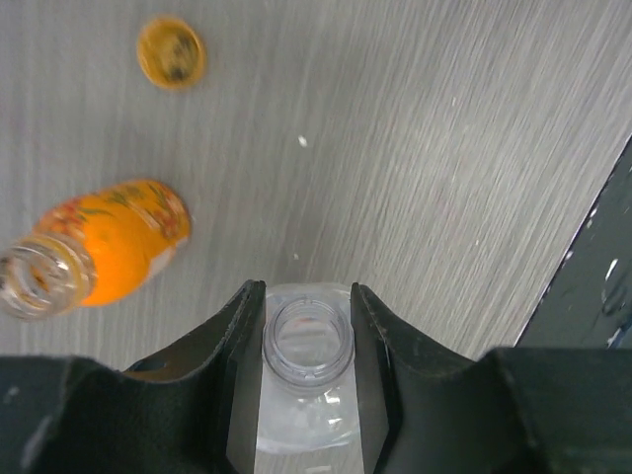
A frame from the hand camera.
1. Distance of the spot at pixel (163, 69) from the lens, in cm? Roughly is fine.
approximately 25 centimetres
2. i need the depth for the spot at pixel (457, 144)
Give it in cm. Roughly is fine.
approximately 24 centimetres
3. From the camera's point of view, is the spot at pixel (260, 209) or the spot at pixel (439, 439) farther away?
the spot at pixel (260, 209)
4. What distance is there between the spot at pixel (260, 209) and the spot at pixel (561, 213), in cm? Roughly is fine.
approximately 20 centimetres
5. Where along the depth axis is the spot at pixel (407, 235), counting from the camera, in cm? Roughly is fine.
approximately 27 centimetres
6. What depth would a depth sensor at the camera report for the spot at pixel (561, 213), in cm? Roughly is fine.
approximately 25 centimetres
